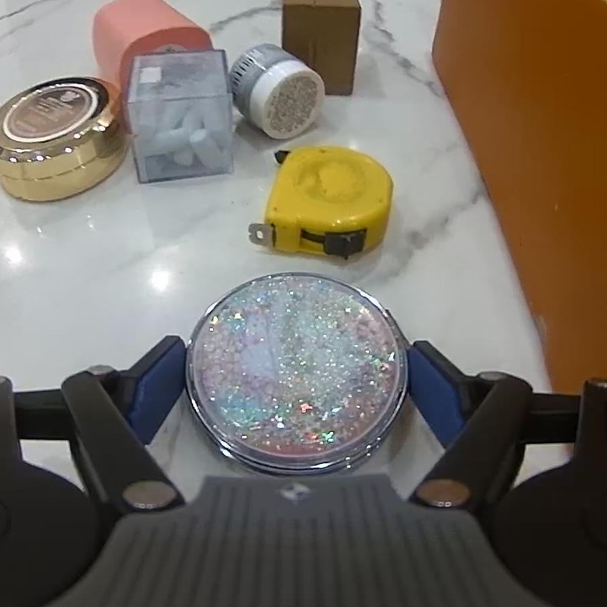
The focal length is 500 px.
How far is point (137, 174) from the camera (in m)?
0.228
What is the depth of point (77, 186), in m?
0.217
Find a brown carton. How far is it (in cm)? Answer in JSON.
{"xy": [321, 12], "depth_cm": 24.8}
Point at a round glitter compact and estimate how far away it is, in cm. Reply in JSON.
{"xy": [297, 373], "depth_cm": 12.8}
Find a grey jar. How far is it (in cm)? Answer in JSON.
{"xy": [280, 95], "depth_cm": 23.1}
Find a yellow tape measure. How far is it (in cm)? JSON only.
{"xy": [327, 209], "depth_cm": 19.3}
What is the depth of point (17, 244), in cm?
19.9
